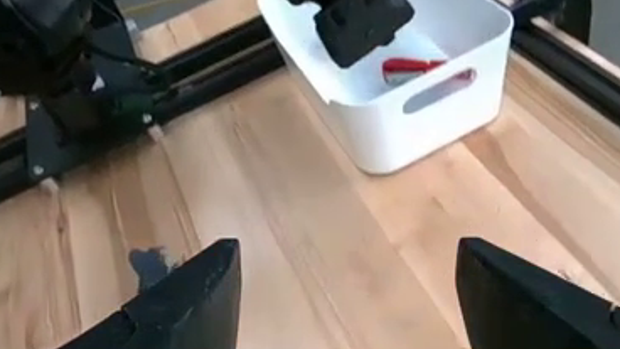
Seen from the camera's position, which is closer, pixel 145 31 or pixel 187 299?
pixel 187 299

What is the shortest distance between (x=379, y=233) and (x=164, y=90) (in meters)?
0.268

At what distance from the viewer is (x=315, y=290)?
0.365 metres

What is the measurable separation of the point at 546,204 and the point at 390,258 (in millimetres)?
110

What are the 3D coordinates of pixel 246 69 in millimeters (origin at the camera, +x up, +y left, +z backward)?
(102, 61, -527)

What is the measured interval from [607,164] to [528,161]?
51mm

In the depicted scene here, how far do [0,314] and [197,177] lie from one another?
184mm

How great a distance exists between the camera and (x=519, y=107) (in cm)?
42.5

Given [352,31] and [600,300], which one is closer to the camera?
[600,300]

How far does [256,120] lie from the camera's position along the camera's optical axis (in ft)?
1.615

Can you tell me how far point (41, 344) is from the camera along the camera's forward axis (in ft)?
1.282

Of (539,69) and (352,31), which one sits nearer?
(352,31)

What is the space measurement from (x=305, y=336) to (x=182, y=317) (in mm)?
286

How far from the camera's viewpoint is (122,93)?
50.2cm

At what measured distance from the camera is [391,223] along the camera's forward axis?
0.385 m

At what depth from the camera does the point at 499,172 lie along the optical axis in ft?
1.279

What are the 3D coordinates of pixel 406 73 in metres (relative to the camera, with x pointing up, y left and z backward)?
(0.088, -0.084, -0.470)

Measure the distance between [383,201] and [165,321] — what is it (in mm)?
336

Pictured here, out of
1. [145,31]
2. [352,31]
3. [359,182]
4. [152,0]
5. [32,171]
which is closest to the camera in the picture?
[352,31]

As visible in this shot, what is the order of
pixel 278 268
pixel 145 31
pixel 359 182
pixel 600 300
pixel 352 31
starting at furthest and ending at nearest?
pixel 145 31 → pixel 359 182 → pixel 278 268 → pixel 352 31 → pixel 600 300

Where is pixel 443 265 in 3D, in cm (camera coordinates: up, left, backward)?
(-5.9, -8.6, -35.4)

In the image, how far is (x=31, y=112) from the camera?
54.6 cm

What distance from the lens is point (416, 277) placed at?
0.353m
